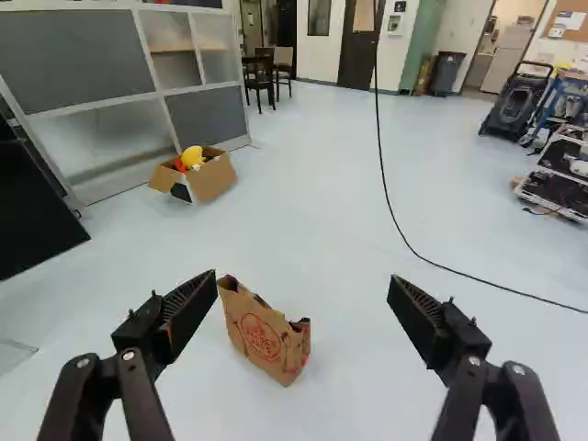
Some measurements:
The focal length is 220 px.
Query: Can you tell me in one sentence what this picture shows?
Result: Two black gripper fingers frame a brown item with red printing on a pale floor, in a large room with a grey-panelled partition, an open box, dark chairs, a long black cable and equipment off to the right.
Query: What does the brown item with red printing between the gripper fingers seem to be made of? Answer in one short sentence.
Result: It seems to be made of cardboard or thick brown paper.
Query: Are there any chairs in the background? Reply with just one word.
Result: Yes
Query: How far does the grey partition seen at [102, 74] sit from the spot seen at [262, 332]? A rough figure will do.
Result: ~2.0 meters
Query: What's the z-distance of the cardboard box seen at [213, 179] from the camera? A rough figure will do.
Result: ~1.9 meters
